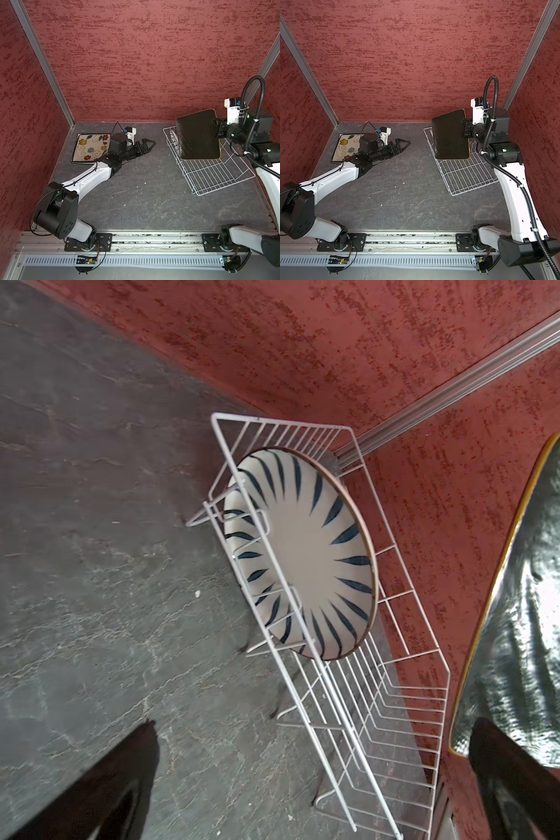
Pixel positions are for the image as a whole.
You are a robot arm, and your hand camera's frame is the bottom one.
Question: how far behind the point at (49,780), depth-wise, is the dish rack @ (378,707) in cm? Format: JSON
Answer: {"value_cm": 31.9}

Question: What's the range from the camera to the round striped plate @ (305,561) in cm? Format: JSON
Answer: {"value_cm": 30.6}

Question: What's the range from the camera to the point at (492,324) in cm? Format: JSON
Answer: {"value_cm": 49.6}

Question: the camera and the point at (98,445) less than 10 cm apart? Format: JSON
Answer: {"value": false}

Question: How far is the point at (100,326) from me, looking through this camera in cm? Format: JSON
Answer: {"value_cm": 35.7}

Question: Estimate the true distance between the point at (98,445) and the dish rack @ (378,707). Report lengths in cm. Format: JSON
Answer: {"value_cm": 53.2}

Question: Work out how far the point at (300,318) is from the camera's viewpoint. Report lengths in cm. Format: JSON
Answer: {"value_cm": 41.9}

